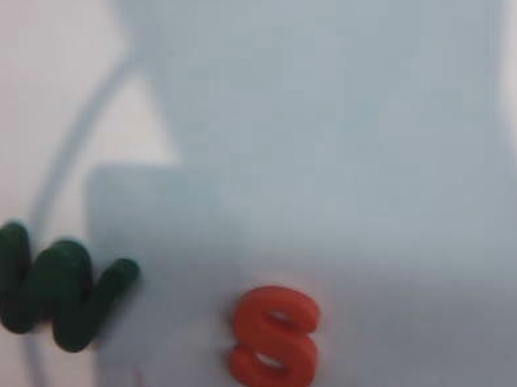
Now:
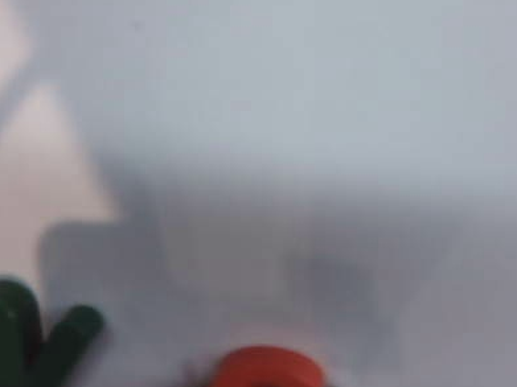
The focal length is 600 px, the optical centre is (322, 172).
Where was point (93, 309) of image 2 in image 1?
[132, 262]
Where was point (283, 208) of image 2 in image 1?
[272, 184]
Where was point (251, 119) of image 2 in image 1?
[249, 119]
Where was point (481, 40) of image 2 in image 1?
[410, 63]
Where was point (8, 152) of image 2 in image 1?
[74, 144]
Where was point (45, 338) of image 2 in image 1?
[94, 285]
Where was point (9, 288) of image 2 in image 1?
[70, 245]
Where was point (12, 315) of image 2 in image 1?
[73, 264]
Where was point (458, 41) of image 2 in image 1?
[393, 64]
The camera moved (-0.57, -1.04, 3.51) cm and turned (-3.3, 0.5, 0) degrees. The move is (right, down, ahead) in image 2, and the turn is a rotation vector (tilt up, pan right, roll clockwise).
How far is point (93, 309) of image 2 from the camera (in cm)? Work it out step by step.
Same point in image 1: (132, 262)
Lens distortion: small
Corrected for the turn = (132, 262) rotated by (3.3, -0.5, 0) degrees = (128, 227)
Disparity in y = 227 - 309 = -82 px
Pixels from centre = 227 - 172 = 55 px
Depth = (focal length * move down - pixels from centre * move ahead) / disparity = (600 * (-1.04) - 55 * 3.51) / (-82) = (-624 - 193.05) / (-82) = -817.05 / (-82) = 10.0 cm
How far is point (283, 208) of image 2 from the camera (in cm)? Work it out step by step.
Same point in image 1: (272, 184)
Lens distortion: small
Corrected for the turn = (272, 184) rotated by (3.3, -0.5, 0) degrees = (267, 149)
Disparity in y = 149 - 208 = -59 px
Pixels from centre = 149 - 172 = -23 px
Depth = (focal length * move down - pixels from centre * move ahead) / disparity = (600 * (-1.04) - (-23) * 3.51) / (-59) = (-624 - (-80.73)) / (-59) = -543.27 / (-59) = 9.2 cm
